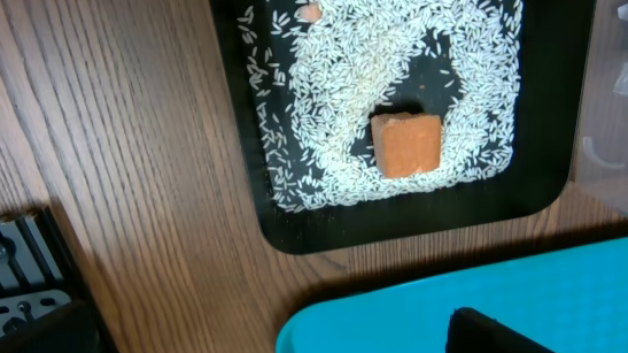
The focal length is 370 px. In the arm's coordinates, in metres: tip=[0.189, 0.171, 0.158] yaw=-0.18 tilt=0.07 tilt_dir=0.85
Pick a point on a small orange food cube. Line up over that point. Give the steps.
Small orange food cube: pixel (406, 135)
Spot straight below the gripper: (262, 146)
Offset right in the picture ~ 0.086 m
Offset up in the picture ~ 0.015 m
Picture right, in the arm's axes = (cos(yaw), sin(yaw)) = (cos(-0.18), sin(-0.18)) = (0.984, -0.179)
Picture up, in the arm's axes = (-sin(yaw), cos(yaw)) = (0.179, 0.984)
Move = offset right * picture right + offset up * picture up = 0.086 * (0.984, -0.179) + 0.015 * (0.179, 0.984) = (0.087, -0.001) m
New position = tip + move = (0.189, 0.171) + (0.087, -0.001) = (0.276, 0.170) m
Length of the move = sqrt(0.087**2 + (-0.001)**2) = 0.087 m
Lined up before the move (within 0.02 m)? 0.087 >= 0.02, so no
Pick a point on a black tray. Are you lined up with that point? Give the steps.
Black tray: pixel (509, 196)
Spot straight below the gripper: (262, 146)
Offset right in the picture ~ 0.174 m
Offset up in the picture ~ -0.034 m
Picture right, in the arm's axes = (cos(yaw), sin(yaw)) = (cos(-0.18), sin(-0.18)) = (0.984, -0.179)
Picture up, in the arm's axes = (-sin(yaw), cos(yaw)) = (0.179, 0.984)
Move = offset right * picture right + offset up * picture up = 0.174 * (0.984, -0.179) + (-0.034) * (0.179, 0.984) = (0.165, -0.065) m
New position = tip + move = (0.189, 0.171) + (0.165, -0.065) = (0.354, 0.106) m
Length of the move = sqrt(0.165**2 + (-0.065)**2) = 0.177 m
Lined up (within 0.02 m)? 0.177 >= 0.02, so no
